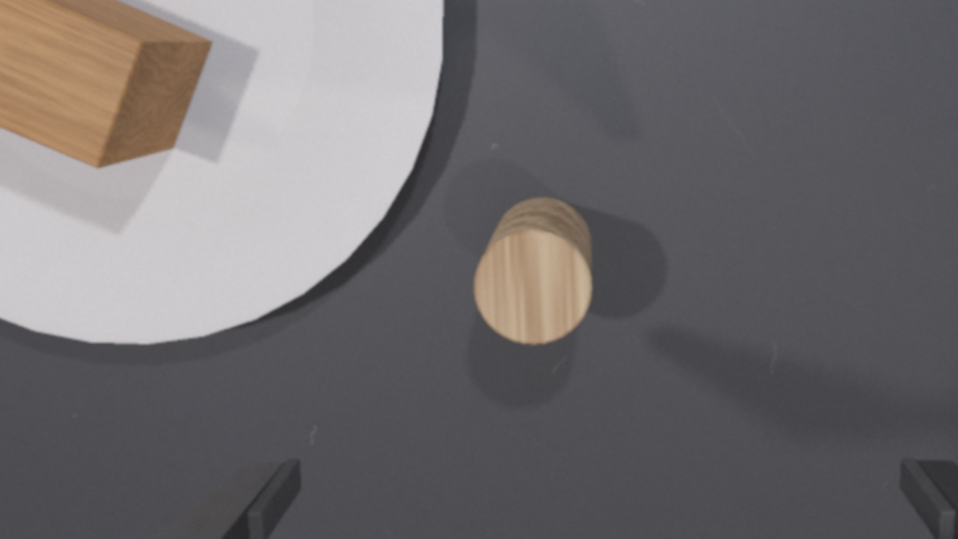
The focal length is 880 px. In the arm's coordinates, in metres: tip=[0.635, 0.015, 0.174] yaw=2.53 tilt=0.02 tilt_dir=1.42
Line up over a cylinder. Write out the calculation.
Cylinder: at (536, 273)
Spot straight below the gripper: (594, 251)
Error right in the picture ~ -0.017 m
Error up in the picture ~ 0.007 m, ignoring height (the point only appears below the landing spot because of the viewpoint)
Picture right, in the arm's axes = (cos(yaw), sin(yaw)) = (cos(2.53), sin(2.53)) = (-0.819, 0.574)
Picture up, in the arm's axes = (-sin(yaw), cos(yaw)) = (-0.574, -0.819)
Move = error right * picture right + error up * picture up = -0.017 * (-0.819, 0.574) + 0.007 * (-0.574, -0.819) = (0.010, -0.015) m
Target = tip + move = (0.635, 0.015) + (0.010, -0.015) = (0.645, 0.000) m
Length of the move = sqrt(0.010**2 + (-0.015)**2) = 0.018 m
Lined up to begin with (within 0.02 m)? 0.018 < 0.02, so yes
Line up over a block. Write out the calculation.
Block: at (68, 65)
Spot straight below the gripper: (594, 251)
Error right in the picture ~ -0.155 m
Error up in the picture ~ 0.071 m
Picture right, in the arm's axes = (cos(yaw), sin(yaw)) = (cos(2.53), sin(2.53)) = (-0.819, 0.574)
Picture up, in the arm's axes = (-sin(yaw), cos(yaw)) = (-0.574, -0.819)
Move = error right * picture right + error up * picture up = -0.155 * (-0.819, 0.574) + 0.071 * (-0.574, -0.819) = (0.086, -0.147) m
Target = tip + move = (0.635, 0.015) + (0.086, -0.147) = (0.721, -0.132) m
Length of the move = sqrt(0.086**2 + (-0.147)**2) = 0.170 m
Lined up to begin with (within 0.02 m)? 0.170 >= 0.02, so no
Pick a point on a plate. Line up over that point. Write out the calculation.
Plate: at (276, 85)
Spot straight below the gripper: (594, 251)
Error right in the picture ~ -0.112 m
Error up in the picture ~ 0.062 m
Picture right, in the arm's axes = (cos(yaw), sin(yaw)) = (cos(2.53), sin(2.53)) = (-0.819, 0.574)
Picture up, in the arm's axes = (-sin(yaw), cos(yaw)) = (-0.574, -0.819)
Move = error right * picture right + error up * picture up = -0.112 * (-0.819, 0.574) + 0.062 * (-0.574, -0.819) = (0.056, -0.115) m
Target = tip + move = (0.635, 0.015) + (0.056, -0.115) = (0.691, -0.100) m
Length of the move = sqrt(0.056**2 + (-0.115)**2) = 0.128 m
Lined up to begin with (within 0.02 m)? 0.128 >= 0.02, so no
